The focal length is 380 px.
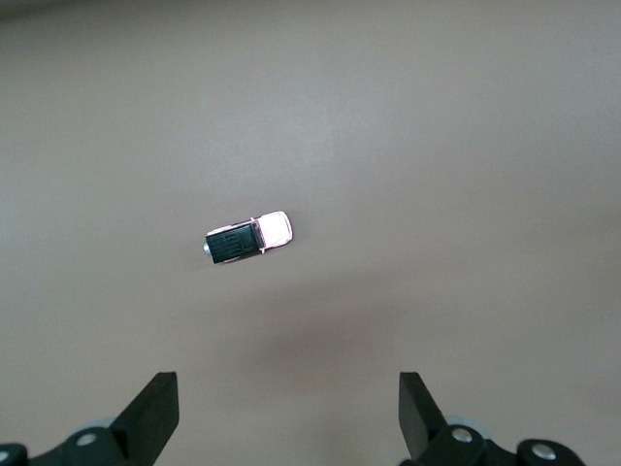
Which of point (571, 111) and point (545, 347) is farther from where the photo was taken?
point (545, 347)

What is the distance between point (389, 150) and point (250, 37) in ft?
0.882

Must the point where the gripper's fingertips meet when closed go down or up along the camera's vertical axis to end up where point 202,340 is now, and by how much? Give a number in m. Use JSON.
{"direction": "down", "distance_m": 0.106}

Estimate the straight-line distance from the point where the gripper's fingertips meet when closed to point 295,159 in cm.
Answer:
45.6

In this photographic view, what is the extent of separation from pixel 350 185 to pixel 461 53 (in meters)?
0.259

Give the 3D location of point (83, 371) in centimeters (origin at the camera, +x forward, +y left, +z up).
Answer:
(61.5, 37.9, -22.1)

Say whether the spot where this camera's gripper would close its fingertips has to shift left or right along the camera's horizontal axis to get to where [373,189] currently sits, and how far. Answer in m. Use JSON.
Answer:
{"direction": "right", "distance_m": 0.103}

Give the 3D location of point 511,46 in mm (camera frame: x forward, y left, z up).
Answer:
(564, -300, 289)

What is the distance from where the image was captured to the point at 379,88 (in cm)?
56.9

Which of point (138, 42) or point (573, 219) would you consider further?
point (573, 219)

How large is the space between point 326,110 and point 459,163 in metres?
0.223

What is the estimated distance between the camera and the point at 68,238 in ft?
1.933

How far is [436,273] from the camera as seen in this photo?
60.5cm

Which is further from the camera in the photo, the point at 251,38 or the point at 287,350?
the point at 287,350

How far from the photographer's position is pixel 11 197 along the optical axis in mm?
580

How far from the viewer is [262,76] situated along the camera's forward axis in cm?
56.4

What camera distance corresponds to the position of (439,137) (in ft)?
1.901

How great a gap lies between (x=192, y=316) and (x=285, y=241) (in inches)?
7.85

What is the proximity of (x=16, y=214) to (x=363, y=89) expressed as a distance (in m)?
0.573

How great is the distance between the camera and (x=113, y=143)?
57.3cm

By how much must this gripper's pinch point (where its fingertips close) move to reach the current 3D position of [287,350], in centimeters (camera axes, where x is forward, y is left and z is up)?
(45.3, 3.2, -12.5)

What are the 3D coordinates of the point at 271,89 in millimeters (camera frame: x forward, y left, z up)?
(567, 64, 223)

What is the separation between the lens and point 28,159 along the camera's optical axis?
1.881 feet

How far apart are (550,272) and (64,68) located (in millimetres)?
822

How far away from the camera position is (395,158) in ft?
1.911
